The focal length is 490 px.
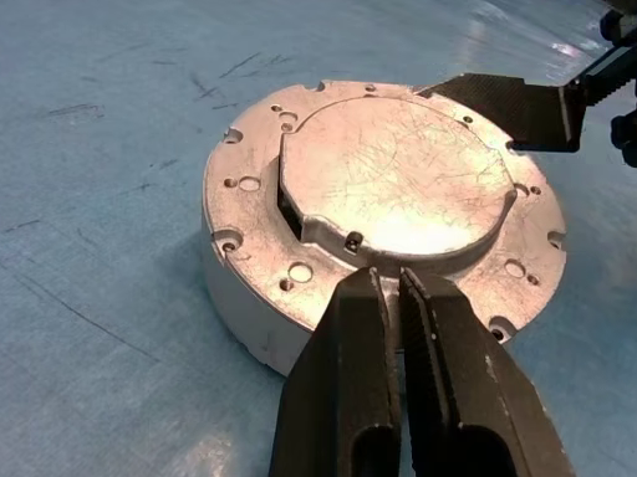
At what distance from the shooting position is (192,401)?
0.115 metres

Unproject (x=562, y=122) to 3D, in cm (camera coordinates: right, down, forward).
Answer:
(8.5, -4.1, 16.5)

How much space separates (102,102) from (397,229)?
0.478ft

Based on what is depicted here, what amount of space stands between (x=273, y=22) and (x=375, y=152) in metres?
0.227

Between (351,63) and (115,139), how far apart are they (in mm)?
162

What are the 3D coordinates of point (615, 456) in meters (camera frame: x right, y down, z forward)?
(0.083, 0.061, 0.129)

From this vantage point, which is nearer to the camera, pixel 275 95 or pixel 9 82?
pixel 275 95

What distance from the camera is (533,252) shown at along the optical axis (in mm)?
121

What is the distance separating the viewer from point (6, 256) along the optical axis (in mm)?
132

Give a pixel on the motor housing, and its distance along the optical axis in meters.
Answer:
(273, 319), 0.105 meters

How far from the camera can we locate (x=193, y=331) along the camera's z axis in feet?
0.423

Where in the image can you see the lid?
(390,174)

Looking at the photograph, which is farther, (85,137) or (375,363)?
(85,137)

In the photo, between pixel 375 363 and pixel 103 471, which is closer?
pixel 375 363

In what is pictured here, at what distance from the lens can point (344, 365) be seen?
6.5cm

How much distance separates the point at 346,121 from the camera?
0.131 m

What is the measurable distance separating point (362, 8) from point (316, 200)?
12.97 inches

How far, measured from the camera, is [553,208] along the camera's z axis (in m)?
0.131

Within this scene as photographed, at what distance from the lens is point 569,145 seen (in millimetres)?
164
